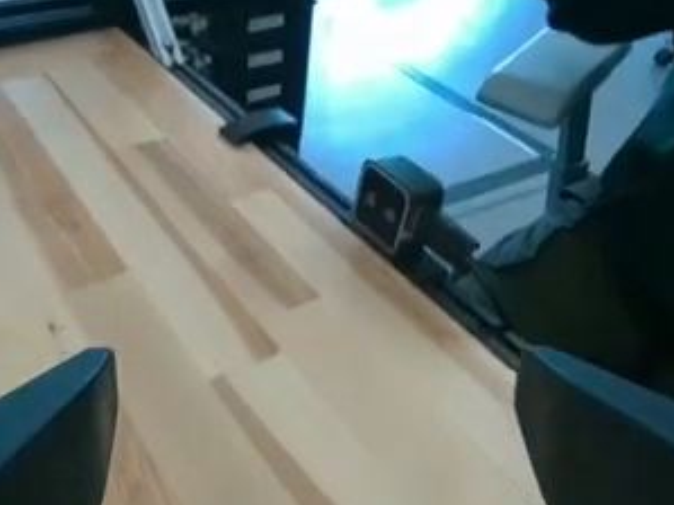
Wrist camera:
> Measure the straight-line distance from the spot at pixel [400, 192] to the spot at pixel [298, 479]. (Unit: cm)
18.6 cm.
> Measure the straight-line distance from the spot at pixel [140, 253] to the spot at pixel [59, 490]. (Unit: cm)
39.1 cm.
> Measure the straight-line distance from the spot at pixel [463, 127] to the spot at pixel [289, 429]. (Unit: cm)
224.2 cm.
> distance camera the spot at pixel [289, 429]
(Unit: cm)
36.1 cm.
